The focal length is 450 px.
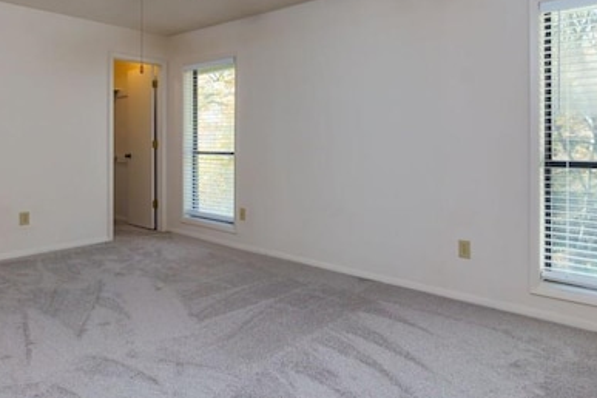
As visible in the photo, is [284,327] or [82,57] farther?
[82,57]

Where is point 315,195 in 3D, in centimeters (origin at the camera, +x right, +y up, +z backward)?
(15, 5, -403)

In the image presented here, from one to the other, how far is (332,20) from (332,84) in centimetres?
54

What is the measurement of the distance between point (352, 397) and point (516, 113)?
2012mm

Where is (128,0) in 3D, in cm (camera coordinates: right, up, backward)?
(-152, 178, -386)

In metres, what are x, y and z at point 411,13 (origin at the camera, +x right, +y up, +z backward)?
(0.85, 1.40, -3.24)

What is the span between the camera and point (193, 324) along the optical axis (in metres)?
2.77

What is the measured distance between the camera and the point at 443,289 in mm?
3273

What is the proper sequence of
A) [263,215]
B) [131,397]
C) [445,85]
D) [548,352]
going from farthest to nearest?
[263,215], [445,85], [548,352], [131,397]

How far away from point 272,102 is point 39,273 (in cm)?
248

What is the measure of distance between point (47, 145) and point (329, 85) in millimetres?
2865

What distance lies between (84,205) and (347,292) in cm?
304

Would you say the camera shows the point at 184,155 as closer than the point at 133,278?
No

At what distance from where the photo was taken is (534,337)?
260cm

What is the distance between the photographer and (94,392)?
2.03 meters

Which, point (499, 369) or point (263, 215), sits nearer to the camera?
point (499, 369)

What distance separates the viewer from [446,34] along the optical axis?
3076 millimetres

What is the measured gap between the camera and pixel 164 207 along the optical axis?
555 centimetres

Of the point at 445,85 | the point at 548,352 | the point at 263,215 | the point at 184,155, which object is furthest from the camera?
the point at 184,155

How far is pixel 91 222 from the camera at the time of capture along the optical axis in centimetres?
484

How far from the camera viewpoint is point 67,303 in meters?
3.11

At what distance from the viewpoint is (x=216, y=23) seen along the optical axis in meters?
4.64

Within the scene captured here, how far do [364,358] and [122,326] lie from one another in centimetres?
143
